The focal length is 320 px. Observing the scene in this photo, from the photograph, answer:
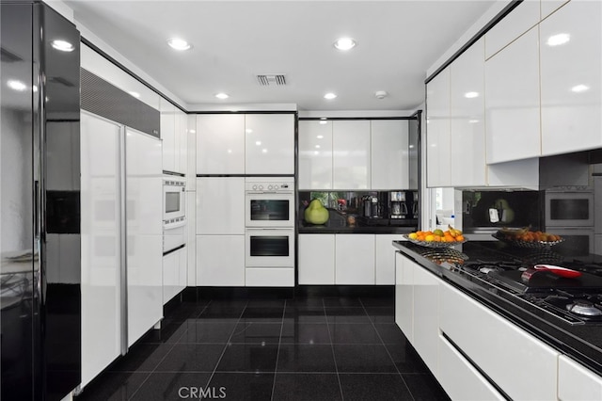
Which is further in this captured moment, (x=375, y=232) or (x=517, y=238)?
(x=375, y=232)

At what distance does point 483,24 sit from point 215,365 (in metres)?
3.01

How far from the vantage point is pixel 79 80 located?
1.84 meters

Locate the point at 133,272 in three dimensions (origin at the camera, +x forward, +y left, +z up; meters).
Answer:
(2.40, 1.26, -0.54)

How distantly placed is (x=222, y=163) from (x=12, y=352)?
2791 mm

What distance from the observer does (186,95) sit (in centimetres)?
367

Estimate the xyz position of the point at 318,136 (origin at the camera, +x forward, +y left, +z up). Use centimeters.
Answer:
(434, -24, 86)

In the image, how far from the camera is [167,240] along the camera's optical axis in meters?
3.42

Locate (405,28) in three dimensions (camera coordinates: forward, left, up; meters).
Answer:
(2.17, -0.71, 1.17)

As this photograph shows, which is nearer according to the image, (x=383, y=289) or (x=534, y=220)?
(x=534, y=220)

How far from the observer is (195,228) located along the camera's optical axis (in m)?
4.02

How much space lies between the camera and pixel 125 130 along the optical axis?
235 cm

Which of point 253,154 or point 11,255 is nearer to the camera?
point 11,255

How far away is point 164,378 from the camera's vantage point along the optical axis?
7.51ft

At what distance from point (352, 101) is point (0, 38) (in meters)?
3.16

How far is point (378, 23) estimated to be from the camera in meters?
2.10

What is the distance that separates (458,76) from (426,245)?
1.24m

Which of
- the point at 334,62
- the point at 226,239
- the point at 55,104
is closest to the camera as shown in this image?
the point at 55,104

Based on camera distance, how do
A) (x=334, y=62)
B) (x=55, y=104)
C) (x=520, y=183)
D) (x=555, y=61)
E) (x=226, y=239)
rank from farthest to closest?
1. (x=226, y=239)
2. (x=334, y=62)
3. (x=520, y=183)
4. (x=55, y=104)
5. (x=555, y=61)

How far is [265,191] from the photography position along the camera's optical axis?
400 centimetres

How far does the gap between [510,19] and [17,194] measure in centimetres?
271

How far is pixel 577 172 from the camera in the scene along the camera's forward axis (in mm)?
1630

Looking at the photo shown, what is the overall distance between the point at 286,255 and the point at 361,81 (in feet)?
7.25
